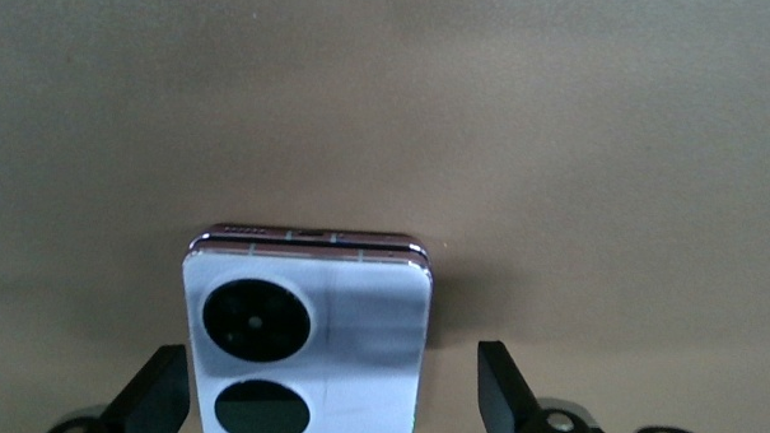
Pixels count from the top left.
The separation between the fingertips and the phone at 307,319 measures 1.2 inches.
